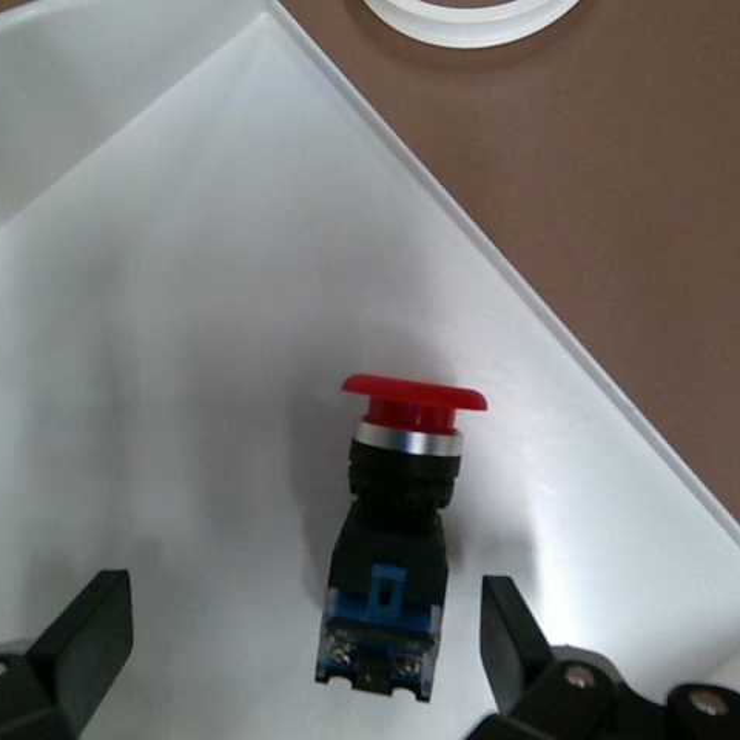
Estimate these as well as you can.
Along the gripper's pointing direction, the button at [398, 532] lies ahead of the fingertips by 0.017 m.
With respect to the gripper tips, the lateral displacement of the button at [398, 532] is 0.025 m right.
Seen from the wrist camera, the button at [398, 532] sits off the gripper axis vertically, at 0.010 m up.
